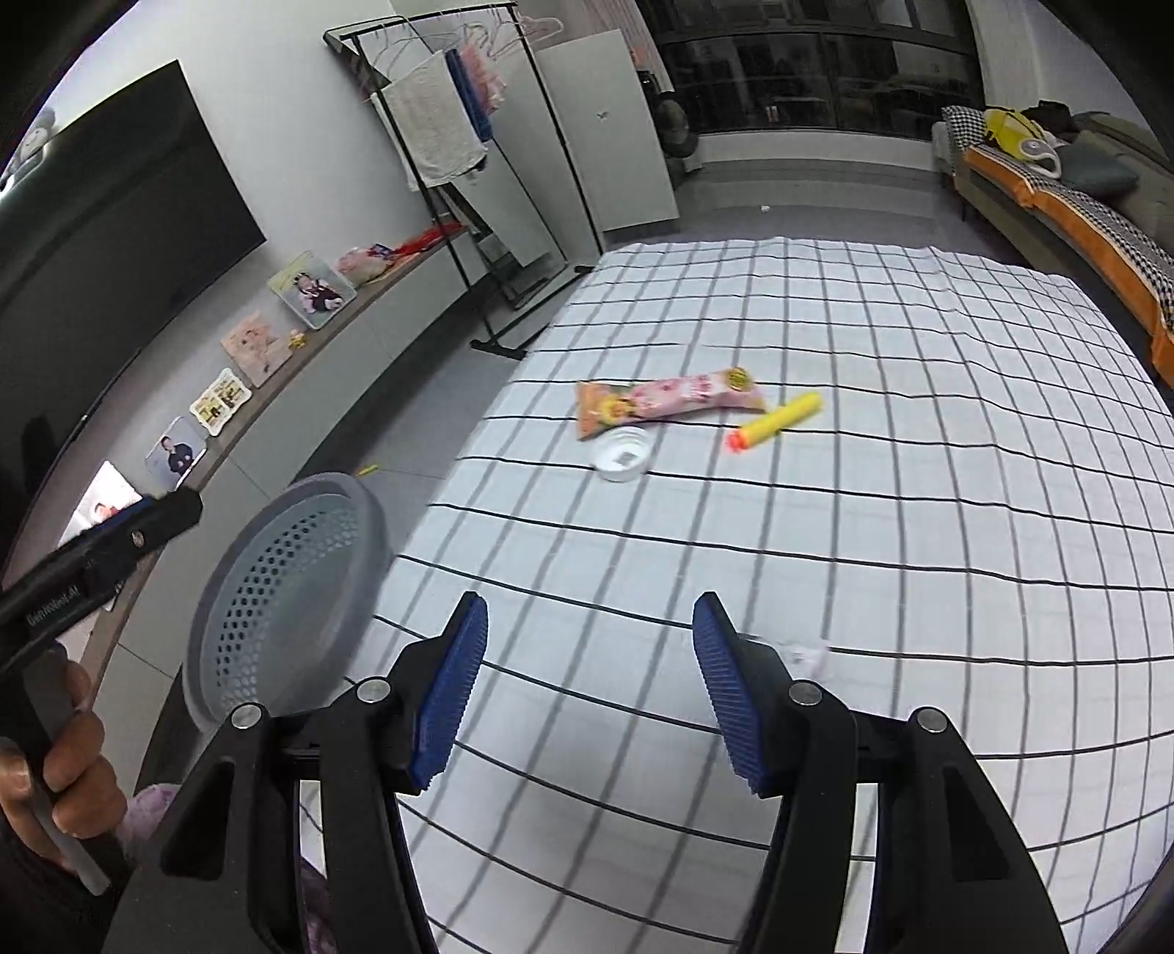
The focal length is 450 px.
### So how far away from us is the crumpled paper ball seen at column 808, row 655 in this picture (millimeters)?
approx. 181 millimeters

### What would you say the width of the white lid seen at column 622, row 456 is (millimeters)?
approx. 41 millimeters

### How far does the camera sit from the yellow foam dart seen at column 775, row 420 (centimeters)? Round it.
approx. 27 centimeters

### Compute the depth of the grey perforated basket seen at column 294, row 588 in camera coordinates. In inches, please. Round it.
approx. 17 inches

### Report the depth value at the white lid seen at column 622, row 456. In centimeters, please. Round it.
approx. 30 centimeters

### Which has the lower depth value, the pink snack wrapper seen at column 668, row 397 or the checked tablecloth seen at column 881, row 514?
the checked tablecloth

